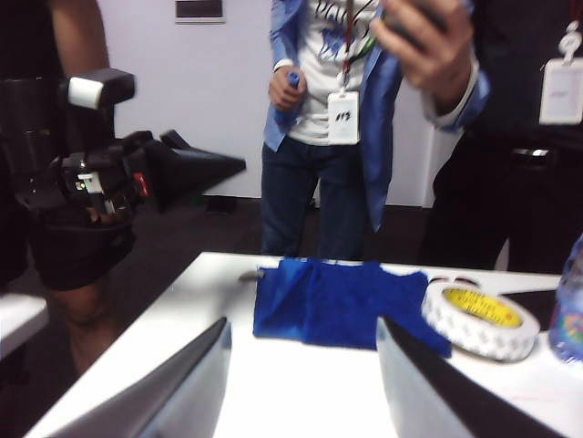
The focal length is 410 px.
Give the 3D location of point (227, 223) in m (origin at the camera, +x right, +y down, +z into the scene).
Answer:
(-0.421, 0.031, 2.506)

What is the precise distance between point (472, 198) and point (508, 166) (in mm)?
93

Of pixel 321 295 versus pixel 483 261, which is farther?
pixel 483 261

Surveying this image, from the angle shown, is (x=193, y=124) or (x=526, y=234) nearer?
(x=526, y=234)

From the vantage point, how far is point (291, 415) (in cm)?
34.2

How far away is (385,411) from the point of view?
1.157 ft

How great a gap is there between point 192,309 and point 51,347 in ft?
3.121

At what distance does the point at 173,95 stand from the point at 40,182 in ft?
8.662

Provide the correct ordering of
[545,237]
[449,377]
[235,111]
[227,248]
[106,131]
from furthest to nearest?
[235,111] → [227,248] → [545,237] → [106,131] → [449,377]

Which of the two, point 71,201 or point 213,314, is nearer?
point 71,201

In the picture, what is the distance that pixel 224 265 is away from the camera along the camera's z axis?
2.025 ft

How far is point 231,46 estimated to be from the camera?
104.95 inches

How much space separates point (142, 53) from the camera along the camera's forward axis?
2.734 meters

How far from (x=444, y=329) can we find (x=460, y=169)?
0.484 metres

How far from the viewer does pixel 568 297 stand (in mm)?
420

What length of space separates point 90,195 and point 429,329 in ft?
1.177

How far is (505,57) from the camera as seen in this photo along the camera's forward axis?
0.680m

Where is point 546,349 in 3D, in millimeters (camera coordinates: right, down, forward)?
(270, 142, 451)

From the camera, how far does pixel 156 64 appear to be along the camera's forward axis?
2.747 m

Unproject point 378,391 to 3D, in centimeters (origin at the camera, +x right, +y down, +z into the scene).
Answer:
(7.4, 15.7, 37.5)

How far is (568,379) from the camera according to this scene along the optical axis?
0.410 metres

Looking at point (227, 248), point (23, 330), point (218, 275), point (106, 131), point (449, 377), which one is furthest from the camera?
point (227, 248)

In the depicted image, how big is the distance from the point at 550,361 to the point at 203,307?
0.385 metres
